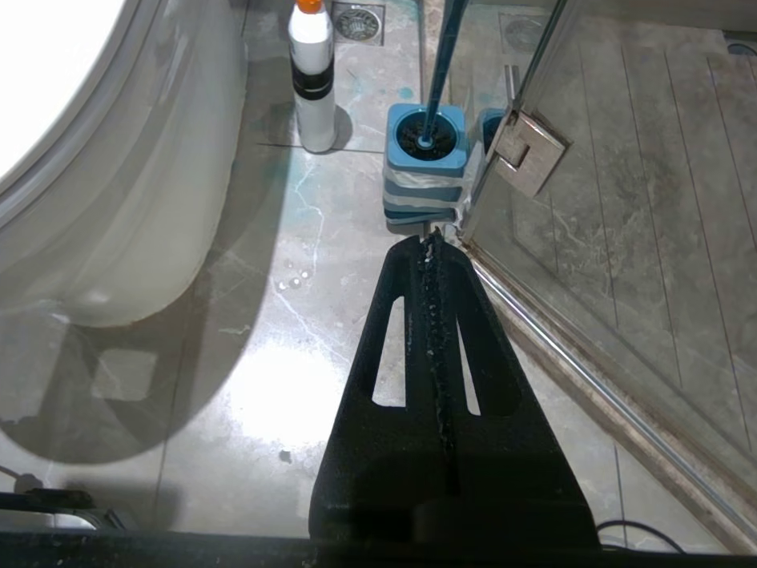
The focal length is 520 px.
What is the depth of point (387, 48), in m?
0.93
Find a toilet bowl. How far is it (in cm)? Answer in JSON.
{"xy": [54, 98], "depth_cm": 29.4}
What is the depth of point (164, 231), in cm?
63.6
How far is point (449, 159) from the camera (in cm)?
64.9
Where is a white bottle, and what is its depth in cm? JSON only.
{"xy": [310, 30], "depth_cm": 63.7}
